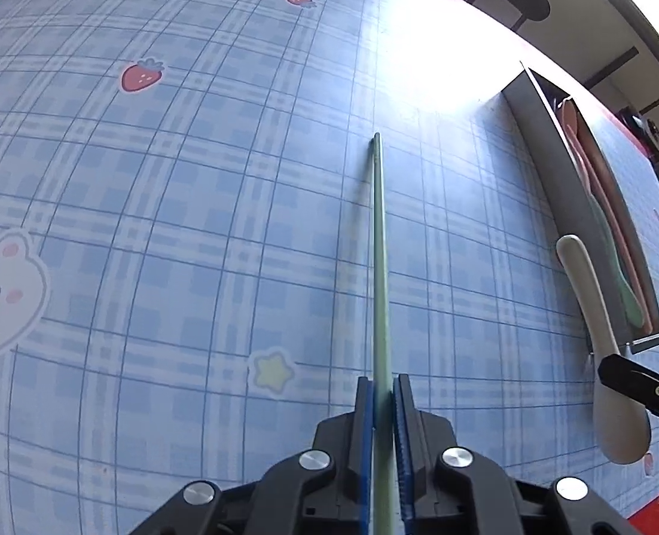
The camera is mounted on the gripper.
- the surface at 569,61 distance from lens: 1.063 m
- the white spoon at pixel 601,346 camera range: 0.166 m
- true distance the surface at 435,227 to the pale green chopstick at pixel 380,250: 0.067 m
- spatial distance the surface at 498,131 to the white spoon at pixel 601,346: 0.202 m
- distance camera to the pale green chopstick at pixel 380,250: 0.155 m
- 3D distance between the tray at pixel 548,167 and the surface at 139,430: 0.336 m
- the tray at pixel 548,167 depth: 0.270 m
